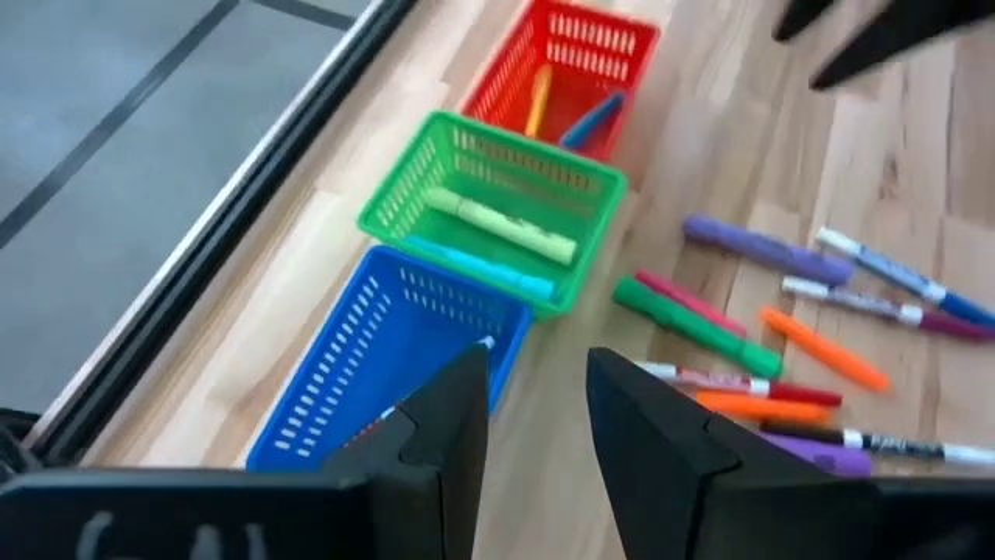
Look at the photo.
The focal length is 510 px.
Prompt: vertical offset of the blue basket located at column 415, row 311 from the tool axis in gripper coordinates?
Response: Down 87 mm.

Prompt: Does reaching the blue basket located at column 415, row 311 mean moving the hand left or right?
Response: Left.

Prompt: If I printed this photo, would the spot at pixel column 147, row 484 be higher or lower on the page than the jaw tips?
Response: Lower.

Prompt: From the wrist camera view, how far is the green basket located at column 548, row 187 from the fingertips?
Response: 290 mm.

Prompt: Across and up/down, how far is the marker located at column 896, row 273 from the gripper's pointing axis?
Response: Right 279 mm; down 61 mm.

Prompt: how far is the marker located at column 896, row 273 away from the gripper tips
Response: 381 mm.

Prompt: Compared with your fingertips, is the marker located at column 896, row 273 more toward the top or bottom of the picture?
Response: Top.

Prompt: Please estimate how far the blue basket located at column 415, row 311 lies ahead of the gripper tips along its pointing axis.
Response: 241 mm.

